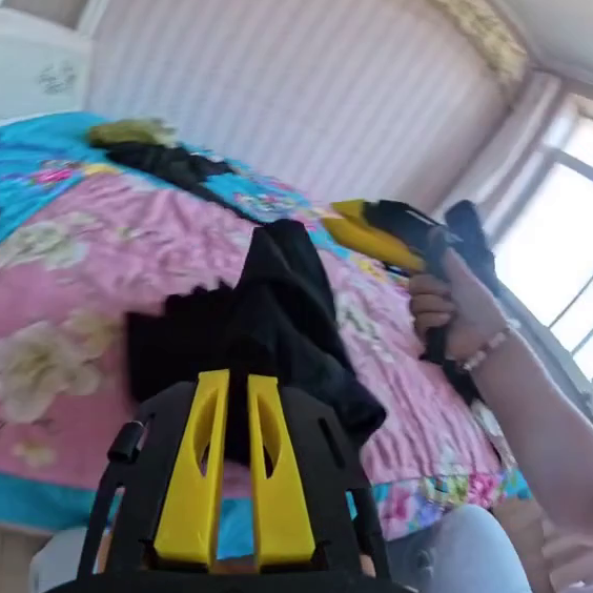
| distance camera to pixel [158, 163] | 1057 mm |
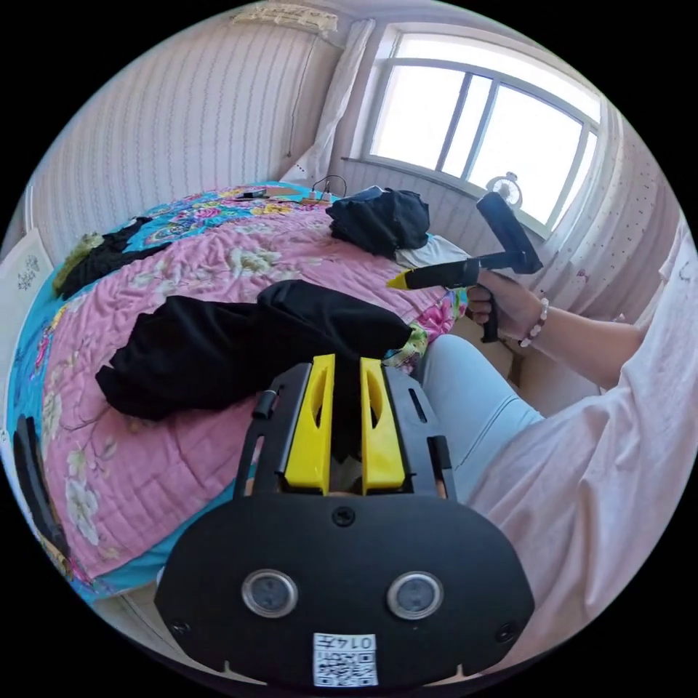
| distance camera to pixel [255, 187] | 1345 mm |
